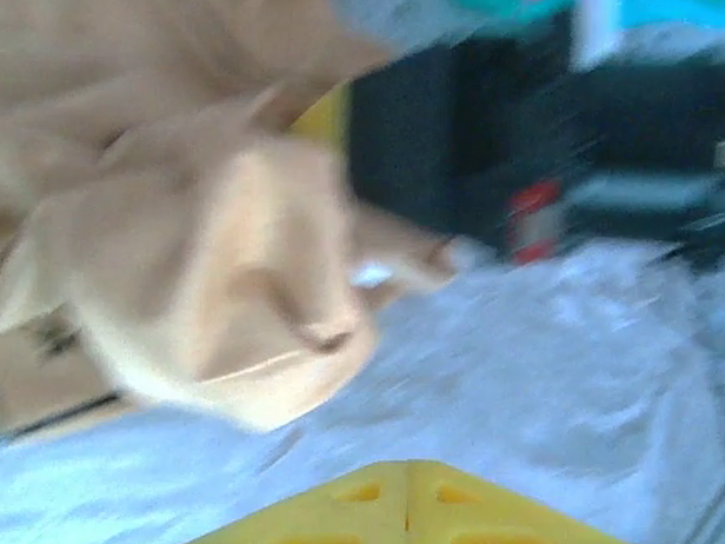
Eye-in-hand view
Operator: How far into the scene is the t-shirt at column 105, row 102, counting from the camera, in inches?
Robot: ~9.0 inches
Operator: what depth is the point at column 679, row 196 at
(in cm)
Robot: ~17.0 centimeters
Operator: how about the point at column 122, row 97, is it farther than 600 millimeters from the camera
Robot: nope
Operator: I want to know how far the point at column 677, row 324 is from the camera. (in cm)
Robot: ~55.0 centimeters
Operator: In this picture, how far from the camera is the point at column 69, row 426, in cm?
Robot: ~20.4 centimeters
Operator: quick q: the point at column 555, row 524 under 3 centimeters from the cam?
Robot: nope
